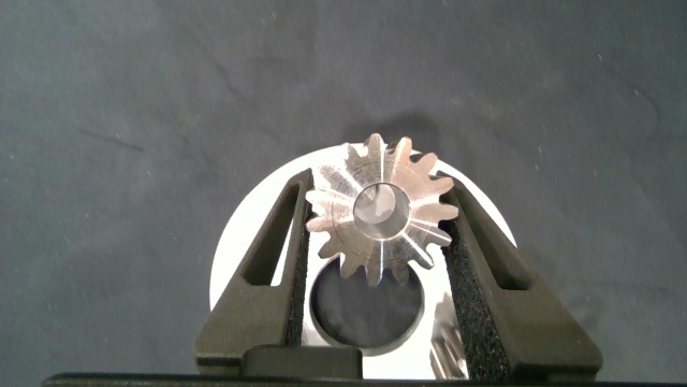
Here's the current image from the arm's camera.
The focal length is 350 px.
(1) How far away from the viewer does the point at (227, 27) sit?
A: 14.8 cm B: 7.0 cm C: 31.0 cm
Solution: A
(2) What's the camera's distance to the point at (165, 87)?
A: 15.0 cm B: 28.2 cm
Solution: A
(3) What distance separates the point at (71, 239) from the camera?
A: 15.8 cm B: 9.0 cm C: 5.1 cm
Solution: A
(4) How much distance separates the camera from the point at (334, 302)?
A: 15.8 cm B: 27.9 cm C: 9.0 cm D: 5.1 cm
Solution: A
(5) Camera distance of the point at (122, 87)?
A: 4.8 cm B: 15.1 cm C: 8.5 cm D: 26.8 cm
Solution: B
